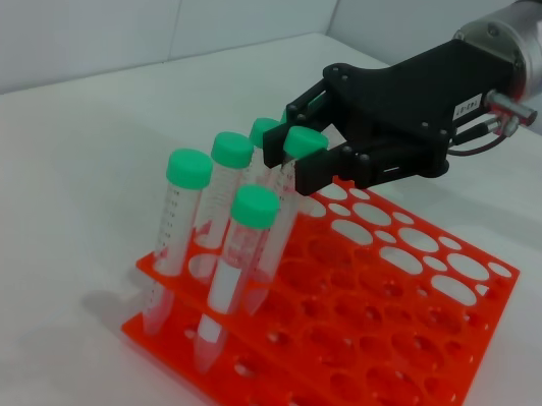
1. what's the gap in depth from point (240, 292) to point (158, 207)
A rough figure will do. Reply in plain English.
Close to 16 centimeters.
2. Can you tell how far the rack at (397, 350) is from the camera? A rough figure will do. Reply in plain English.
Roughly 33 centimeters.
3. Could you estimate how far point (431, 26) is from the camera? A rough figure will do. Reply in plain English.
About 93 centimeters from the camera.
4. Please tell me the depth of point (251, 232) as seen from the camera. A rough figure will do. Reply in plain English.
Point (251, 232) sits about 28 centimeters away.
